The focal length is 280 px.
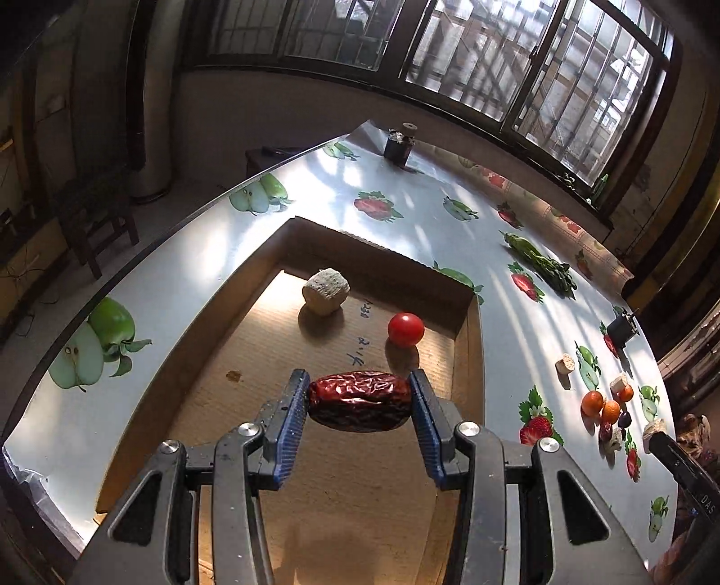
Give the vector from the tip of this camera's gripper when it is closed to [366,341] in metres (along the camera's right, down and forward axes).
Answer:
(0.006, -0.003, 0.102)

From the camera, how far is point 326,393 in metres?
0.10

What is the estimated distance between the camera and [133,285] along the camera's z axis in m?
0.18

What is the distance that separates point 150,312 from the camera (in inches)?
7.12

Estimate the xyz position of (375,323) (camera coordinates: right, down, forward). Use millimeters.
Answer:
(15, 18, 247)

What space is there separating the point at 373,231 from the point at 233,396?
0.26 meters

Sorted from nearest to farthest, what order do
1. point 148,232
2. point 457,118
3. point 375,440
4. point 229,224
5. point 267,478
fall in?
1. point 267,478
2. point 375,440
3. point 229,224
4. point 457,118
5. point 148,232

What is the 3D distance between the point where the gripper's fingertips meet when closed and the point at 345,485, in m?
0.09

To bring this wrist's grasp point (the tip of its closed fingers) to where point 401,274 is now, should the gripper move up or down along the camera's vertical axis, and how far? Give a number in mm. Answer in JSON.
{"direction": "up", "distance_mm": 63}

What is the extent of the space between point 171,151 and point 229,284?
6.596ft

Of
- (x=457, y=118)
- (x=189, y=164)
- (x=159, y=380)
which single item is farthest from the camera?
(x=189, y=164)

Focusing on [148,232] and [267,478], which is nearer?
[267,478]

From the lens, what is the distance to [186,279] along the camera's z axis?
0.21m

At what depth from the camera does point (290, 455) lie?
0.08 m

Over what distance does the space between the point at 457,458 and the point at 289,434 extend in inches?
2.12

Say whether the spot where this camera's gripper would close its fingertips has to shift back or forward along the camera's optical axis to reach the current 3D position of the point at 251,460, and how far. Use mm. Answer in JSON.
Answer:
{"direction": "back", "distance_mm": 62}

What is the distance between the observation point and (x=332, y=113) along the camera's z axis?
1.09 m

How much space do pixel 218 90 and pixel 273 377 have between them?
1719 mm

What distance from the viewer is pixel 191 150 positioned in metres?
1.37

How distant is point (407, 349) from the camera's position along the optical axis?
23.9cm

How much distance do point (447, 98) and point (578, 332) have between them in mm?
1224

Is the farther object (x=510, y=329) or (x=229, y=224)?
(x=510, y=329)

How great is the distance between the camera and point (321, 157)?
0.43 meters

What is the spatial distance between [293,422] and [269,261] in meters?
0.19

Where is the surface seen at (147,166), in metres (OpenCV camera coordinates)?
(-1.302, -0.844, 1.174)

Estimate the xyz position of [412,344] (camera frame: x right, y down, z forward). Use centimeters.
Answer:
(4.5, 3.5, 22.8)

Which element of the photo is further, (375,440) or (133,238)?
(133,238)
